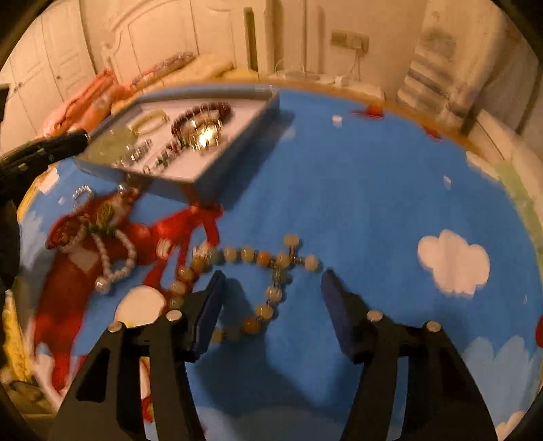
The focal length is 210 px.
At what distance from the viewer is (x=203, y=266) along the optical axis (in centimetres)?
13.2

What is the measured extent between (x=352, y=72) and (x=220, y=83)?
733 millimetres

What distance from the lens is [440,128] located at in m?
0.242

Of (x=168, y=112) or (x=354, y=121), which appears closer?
(x=354, y=121)

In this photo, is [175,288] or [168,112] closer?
[175,288]

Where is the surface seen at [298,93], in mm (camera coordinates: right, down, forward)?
(39, -203, 276)

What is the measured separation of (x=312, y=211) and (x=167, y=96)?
12.22 inches

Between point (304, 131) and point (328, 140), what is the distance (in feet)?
0.099

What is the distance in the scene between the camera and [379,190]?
163mm

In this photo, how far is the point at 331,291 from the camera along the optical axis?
0.329 ft

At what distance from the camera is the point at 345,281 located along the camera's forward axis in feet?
0.402

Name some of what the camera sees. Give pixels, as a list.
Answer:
- pale bead bracelet (251, 254)

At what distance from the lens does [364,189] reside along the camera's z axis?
0.538 ft

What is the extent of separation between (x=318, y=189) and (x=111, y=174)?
218mm

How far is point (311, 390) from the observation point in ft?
0.285

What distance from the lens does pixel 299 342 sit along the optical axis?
0.342 ft

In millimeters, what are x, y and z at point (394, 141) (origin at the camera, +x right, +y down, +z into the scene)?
(144, -99, 205)

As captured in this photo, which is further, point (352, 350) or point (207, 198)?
point (207, 198)
